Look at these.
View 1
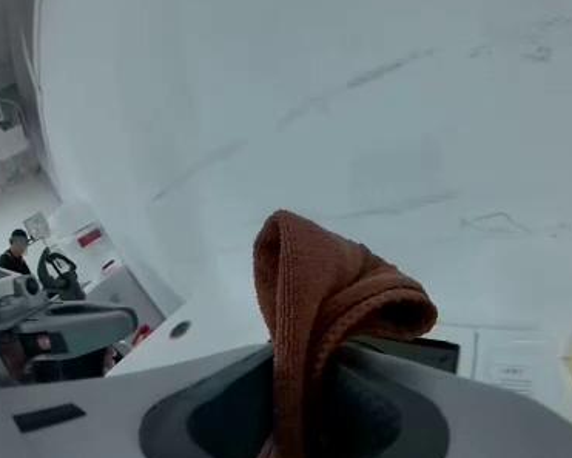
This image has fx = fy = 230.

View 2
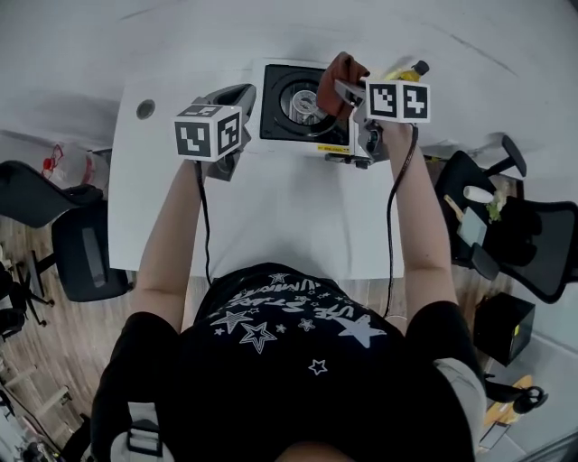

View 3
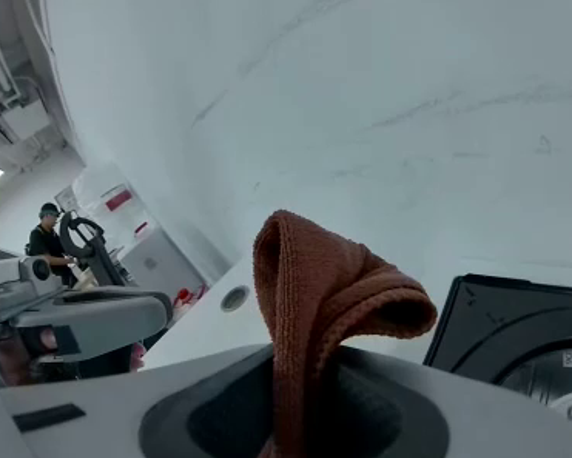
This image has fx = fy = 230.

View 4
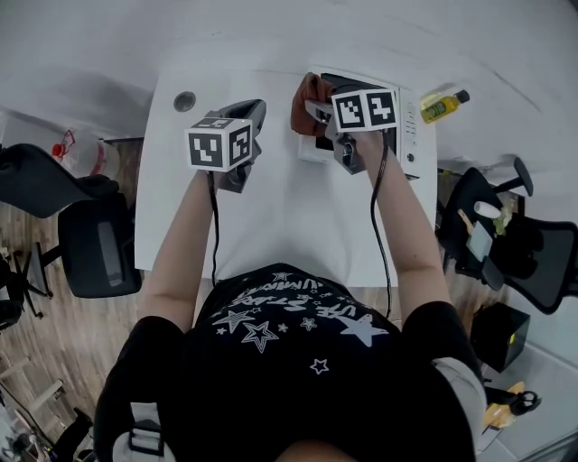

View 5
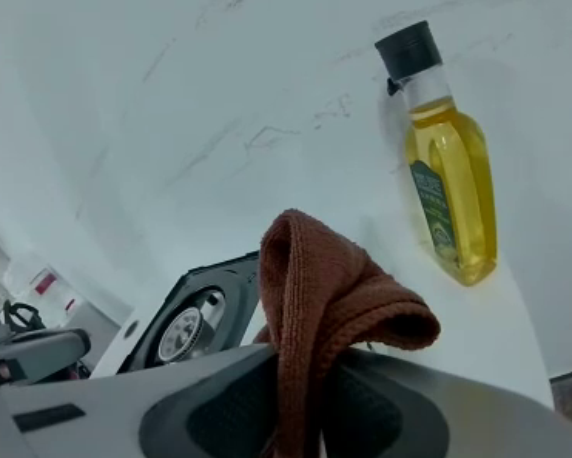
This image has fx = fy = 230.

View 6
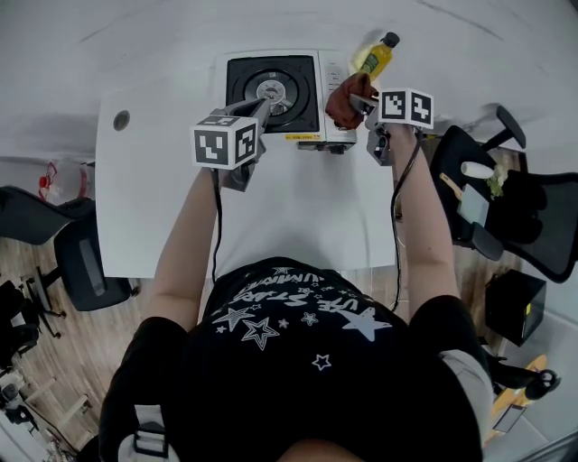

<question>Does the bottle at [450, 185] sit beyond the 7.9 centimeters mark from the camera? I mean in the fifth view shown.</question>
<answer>Yes</answer>
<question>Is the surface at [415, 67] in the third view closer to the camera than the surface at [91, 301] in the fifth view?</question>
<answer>Yes</answer>
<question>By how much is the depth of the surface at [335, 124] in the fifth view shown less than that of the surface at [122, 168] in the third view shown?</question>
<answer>87.5 centimeters</answer>
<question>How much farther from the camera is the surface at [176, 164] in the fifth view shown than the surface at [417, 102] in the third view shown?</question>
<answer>13.6 centimeters</answer>
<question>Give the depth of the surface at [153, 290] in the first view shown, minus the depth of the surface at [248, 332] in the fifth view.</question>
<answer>93.5 centimeters</answer>
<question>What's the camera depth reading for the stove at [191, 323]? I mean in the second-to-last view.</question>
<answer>23.9 centimeters</answer>
